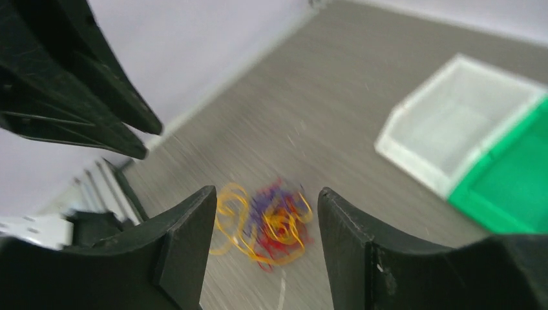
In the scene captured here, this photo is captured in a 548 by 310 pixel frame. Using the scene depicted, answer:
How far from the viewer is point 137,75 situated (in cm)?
62.3

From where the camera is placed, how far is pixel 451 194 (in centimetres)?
35.7

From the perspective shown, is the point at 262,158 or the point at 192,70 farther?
the point at 192,70

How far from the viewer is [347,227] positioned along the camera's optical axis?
0.299 feet

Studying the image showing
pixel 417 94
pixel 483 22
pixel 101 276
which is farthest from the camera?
pixel 483 22

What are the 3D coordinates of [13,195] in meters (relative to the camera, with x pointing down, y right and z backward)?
(0.079, -0.549, -0.591)

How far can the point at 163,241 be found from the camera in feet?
0.258

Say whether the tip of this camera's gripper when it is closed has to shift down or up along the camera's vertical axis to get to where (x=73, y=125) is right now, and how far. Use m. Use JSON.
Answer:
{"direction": "up", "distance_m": 0.039}

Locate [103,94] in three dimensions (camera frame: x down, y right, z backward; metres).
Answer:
(-0.044, -0.115, -0.189)

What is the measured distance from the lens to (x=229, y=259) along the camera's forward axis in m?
0.442

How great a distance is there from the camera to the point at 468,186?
342 mm

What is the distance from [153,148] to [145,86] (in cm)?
14.8

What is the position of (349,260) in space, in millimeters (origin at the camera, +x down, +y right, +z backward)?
(33, 26, -90)

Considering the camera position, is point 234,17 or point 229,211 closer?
point 229,211

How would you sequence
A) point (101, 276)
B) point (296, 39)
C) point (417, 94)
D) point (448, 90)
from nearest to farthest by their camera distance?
point (101, 276) < point (417, 94) < point (448, 90) < point (296, 39)

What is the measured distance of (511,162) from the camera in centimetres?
38.9

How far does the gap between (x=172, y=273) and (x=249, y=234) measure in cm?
38.0

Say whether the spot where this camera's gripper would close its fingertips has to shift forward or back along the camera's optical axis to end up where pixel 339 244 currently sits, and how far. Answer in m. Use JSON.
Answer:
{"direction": "back", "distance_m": 0.047}

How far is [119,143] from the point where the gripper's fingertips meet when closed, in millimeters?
108

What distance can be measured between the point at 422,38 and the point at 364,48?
11.5cm

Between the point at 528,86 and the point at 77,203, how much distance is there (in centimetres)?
83.2

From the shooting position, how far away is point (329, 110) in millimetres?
541

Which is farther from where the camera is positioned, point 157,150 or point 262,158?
point 157,150

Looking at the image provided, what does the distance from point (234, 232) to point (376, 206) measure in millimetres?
230

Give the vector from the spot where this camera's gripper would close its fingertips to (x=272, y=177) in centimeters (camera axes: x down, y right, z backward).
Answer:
(1.5, 0.6, -35.1)

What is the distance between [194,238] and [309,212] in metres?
0.350

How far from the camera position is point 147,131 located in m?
0.211
